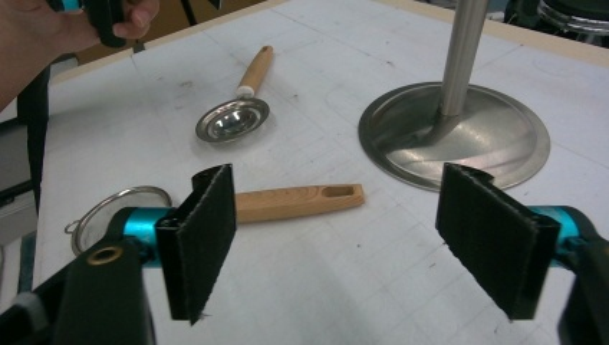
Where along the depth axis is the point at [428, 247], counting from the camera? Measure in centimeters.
18.9
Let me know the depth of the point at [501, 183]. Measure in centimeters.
21.0
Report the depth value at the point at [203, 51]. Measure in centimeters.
47.4
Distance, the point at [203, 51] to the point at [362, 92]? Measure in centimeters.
28.0
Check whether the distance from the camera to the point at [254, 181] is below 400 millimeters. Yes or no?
Yes
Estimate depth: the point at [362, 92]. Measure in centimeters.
32.6
